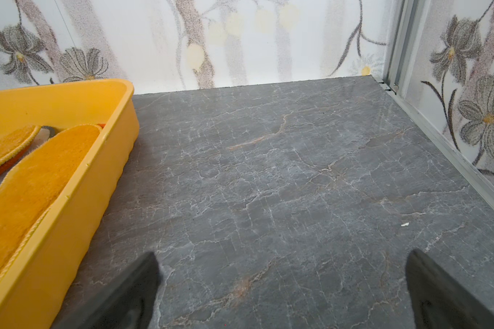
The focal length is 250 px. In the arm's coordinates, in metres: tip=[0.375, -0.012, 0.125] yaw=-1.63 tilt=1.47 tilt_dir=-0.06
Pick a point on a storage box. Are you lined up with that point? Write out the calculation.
Storage box: at (27, 287)
Spot straight below the gripper: below the image
Error right in the image ~ -0.159 m
Error up in the image ~ 0.025 m
Image right, in the arm's axes = (cos(yaw), sin(yaw)) = (cos(-1.63), sin(-1.63)) = (-0.059, -0.998)
Image up, in the arm's axes = (-sin(yaw), cos(yaw)) = (0.998, -0.059)
Move = error right * image right + error up * image up = -0.159 * (-0.059, -0.998) + 0.025 * (0.998, -0.059) = (0.034, 0.157) m
Target = tip + move = (0.375, -0.012) + (0.034, 0.157) = (0.409, 0.145) m
Distance to move = sqrt(0.034**2 + 0.157**2) = 0.161 m
Lined up (within 0.02 m)? 0.161 >= 0.02, so no
